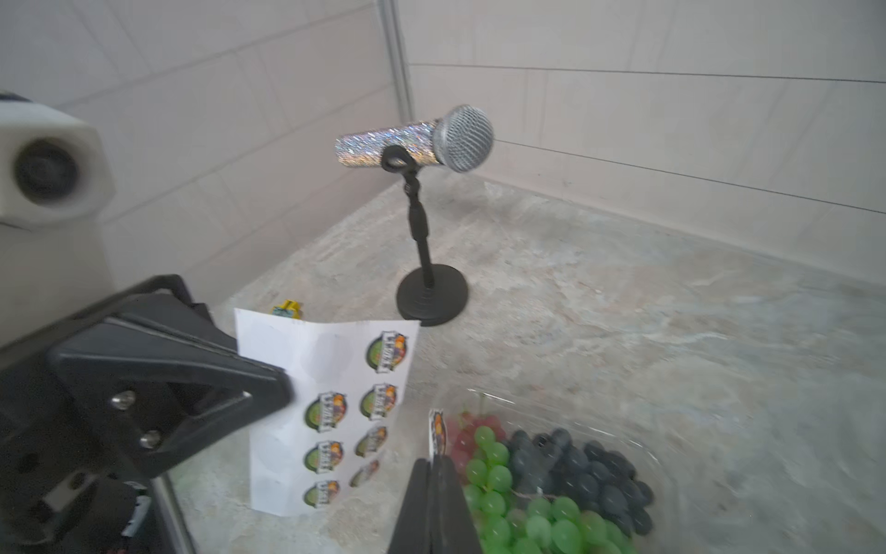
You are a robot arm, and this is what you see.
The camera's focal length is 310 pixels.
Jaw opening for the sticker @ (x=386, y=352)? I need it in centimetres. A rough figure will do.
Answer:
It measures about 2 cm.
